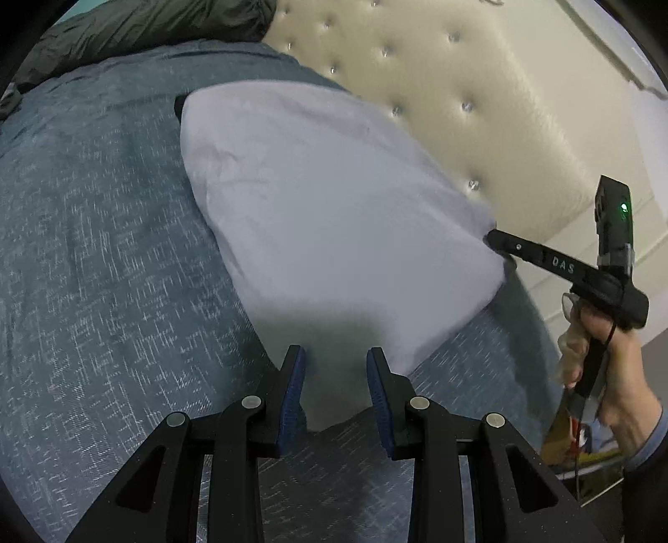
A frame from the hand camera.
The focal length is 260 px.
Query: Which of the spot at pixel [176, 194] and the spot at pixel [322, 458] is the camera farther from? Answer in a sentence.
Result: Given the spot at pixel [176, 194] and the spot at pixel [322, 458], the farther one from the lens is the spot at pixel [176, 194].
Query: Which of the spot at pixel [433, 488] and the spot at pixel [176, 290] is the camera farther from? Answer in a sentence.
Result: Given the spot at pixel [433, 488] and the spot at pixel [176, 290], the farther one from the lens is the spot at pixel [176, 290].
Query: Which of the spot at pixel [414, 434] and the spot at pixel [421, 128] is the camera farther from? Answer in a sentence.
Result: Given the spot at pixel [414, 434] and the spot at pixel [421, 128], the farther one from the lens is the spot at pixel [421, 128].
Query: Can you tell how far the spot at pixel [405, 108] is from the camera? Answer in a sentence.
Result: The depth of the spot at pixel [405, 108] is 0.394 m.
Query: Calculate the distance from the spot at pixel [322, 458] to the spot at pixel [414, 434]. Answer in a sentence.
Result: The vector from the spot at pixel [322, 458] to the spot at pixel [414, 434] has a length of 0.113 m.
